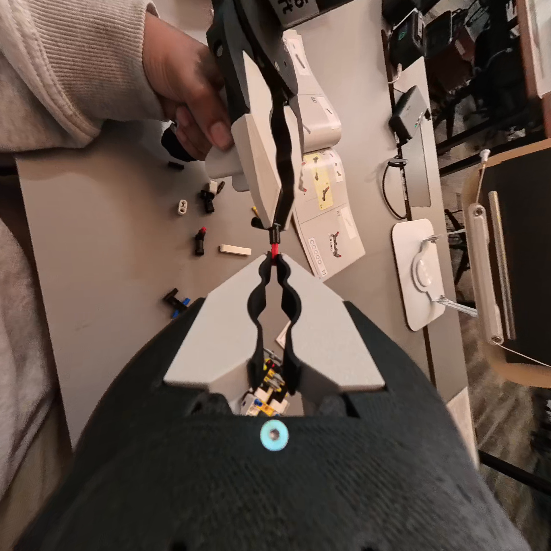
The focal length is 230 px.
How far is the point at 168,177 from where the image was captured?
25.1cm

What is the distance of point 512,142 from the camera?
56.17 inches

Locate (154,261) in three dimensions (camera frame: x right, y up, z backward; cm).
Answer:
(-12.5, 1.5, -23.8)

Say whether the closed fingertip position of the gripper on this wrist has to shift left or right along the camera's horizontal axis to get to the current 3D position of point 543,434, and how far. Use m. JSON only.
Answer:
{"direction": "right", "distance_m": 3.703}

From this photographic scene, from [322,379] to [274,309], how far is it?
245 millimetres

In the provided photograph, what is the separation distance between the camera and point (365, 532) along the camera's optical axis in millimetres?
38

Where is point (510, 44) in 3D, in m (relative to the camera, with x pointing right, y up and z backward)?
(1.214, 1.192, -1.193)

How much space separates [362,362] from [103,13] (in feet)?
0.832

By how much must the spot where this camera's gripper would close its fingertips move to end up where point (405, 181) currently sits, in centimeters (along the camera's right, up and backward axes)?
(28.0, 18.9, -34.7)

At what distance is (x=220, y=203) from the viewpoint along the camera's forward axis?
11.03 inches

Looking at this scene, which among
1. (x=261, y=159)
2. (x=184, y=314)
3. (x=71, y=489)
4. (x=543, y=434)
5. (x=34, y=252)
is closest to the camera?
(x=71, y=489)

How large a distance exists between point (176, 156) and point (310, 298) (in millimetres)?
210

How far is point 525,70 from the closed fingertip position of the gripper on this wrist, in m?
1.834

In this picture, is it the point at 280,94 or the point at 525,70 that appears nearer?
the point at 280,94

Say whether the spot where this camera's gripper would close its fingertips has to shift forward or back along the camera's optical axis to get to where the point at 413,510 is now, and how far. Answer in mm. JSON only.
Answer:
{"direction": "back", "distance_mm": 112}

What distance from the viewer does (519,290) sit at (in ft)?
1.064

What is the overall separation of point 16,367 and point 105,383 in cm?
6.5

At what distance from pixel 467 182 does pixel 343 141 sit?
0.203m

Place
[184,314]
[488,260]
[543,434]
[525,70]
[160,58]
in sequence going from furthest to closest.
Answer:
[543,434], [525,70], [488,260], [160,58], [184,314]

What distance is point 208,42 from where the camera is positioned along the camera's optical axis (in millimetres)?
131

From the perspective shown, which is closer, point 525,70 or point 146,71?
point 146,71

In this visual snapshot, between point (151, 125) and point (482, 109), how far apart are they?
226.8cm

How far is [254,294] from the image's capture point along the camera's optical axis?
0.099m

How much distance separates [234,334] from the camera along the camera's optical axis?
79mm

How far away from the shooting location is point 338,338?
0.254 ft

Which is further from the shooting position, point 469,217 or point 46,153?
point 469,217

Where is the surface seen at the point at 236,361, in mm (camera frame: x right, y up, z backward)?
(-12, -26, -69)
